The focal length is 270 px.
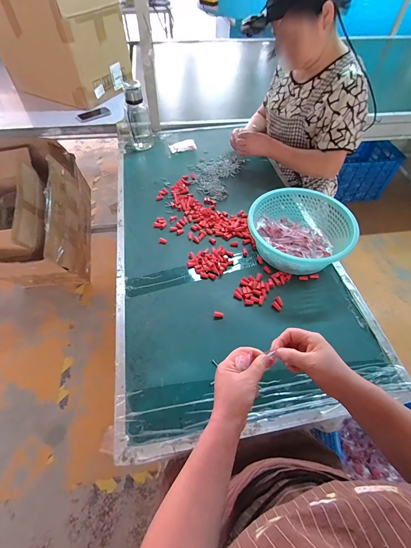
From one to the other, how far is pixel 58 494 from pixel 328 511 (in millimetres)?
1200

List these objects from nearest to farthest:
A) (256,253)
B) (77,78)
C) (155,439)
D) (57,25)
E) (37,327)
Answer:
(155,439)
(256,253)
(57,25)
(77,78)
(37,327)

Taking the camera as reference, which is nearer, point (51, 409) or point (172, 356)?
point (172, 356)

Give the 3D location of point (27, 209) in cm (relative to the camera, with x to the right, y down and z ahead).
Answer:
(-78.8, -28.7, 118.7)

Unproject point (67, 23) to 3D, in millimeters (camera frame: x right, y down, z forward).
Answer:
(-548, -993, 1067)

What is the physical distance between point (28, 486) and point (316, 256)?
1.336 m

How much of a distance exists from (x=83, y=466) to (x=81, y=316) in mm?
697

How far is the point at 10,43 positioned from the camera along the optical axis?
1223 millimetres

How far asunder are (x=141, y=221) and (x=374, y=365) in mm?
720

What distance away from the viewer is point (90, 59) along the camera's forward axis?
47.49 inches

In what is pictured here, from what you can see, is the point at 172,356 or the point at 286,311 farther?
the point at 286,311

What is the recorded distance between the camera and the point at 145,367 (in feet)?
1.877

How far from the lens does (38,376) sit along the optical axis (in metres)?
1.278

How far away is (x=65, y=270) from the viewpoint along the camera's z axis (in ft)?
4.105

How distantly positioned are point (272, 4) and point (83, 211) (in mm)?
1229

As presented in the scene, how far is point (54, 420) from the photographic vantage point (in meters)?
1.162

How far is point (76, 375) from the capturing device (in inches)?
49.89

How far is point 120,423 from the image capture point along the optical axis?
50.8 centimetres

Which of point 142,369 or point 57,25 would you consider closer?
point 142,369

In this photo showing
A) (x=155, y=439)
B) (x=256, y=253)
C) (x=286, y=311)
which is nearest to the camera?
(x=155, y=439)

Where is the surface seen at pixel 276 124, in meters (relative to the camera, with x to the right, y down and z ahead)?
(0.266, -0.559, 1.007)

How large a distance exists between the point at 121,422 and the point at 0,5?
5.423 feet

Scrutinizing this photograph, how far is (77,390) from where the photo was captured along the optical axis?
1229 millimetres
